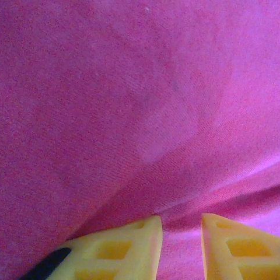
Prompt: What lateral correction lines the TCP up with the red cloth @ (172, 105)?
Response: left 0.2 cm

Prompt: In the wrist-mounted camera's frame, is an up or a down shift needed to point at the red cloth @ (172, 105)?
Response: up

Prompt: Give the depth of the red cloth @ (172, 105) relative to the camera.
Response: 7.9 cm

